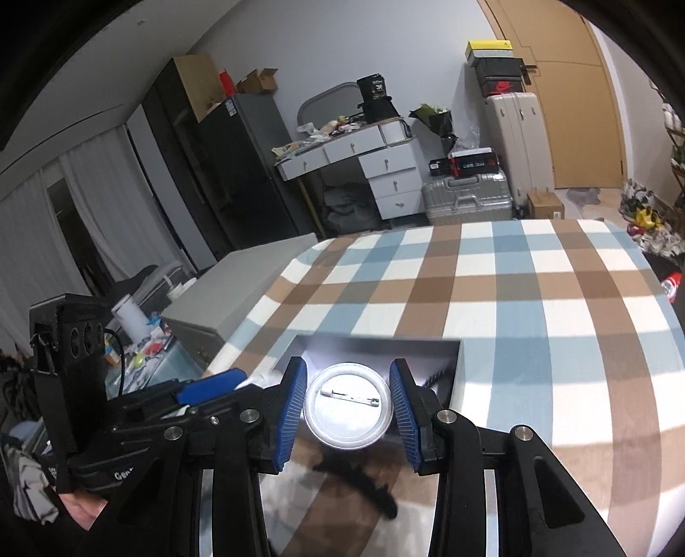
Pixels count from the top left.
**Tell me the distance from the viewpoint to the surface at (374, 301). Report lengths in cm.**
The depth is 40.0 centimetres.

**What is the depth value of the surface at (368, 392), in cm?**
The camera is 11.5 centimetres from the surface at (368, 392).

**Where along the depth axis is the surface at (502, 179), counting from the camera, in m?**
That's 1.039 metres.

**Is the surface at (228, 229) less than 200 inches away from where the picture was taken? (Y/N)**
Y

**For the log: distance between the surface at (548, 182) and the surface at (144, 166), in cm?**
I'd say 379.9 centimetres.

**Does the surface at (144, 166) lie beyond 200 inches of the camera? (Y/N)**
N

